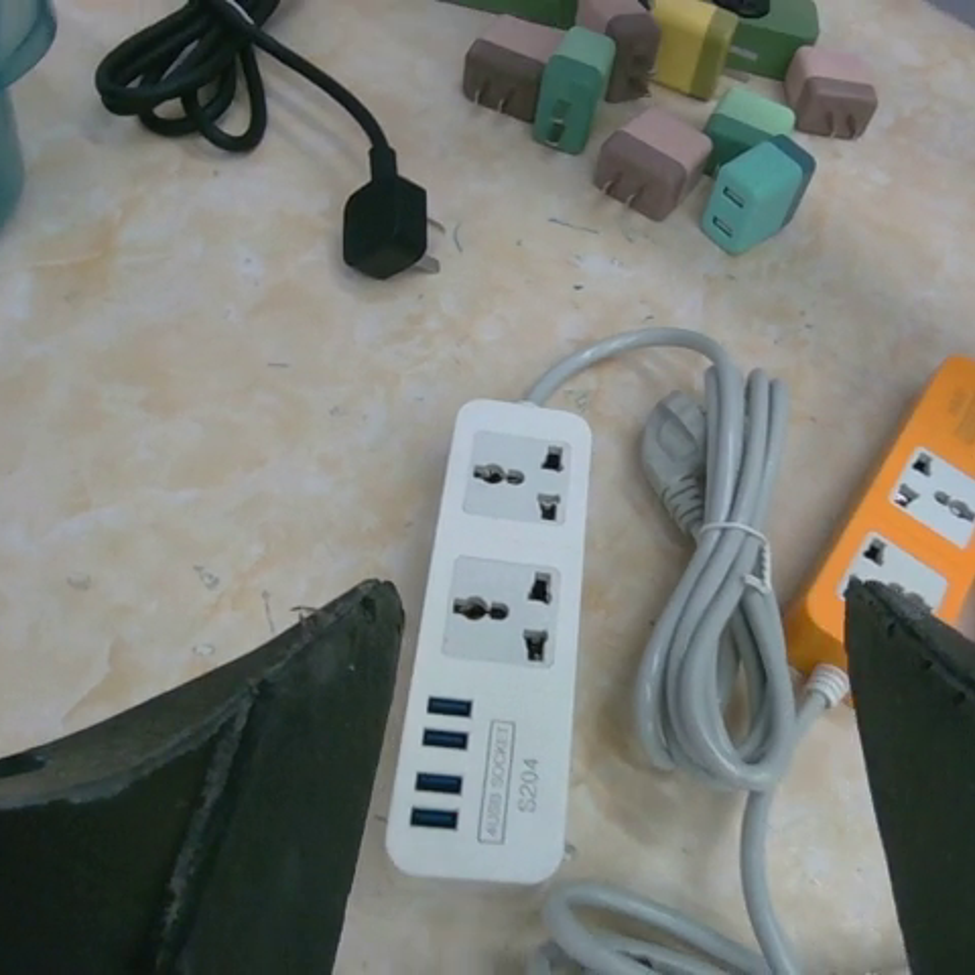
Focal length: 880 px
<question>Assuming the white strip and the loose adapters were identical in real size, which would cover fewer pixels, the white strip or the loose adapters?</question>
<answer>the loose adapters</answer>
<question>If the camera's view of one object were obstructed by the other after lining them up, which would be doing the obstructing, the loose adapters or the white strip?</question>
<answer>the white strip</answer>
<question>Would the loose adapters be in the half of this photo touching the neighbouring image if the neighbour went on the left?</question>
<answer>no</answer>
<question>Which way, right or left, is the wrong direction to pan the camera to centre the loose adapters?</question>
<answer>left</answer>
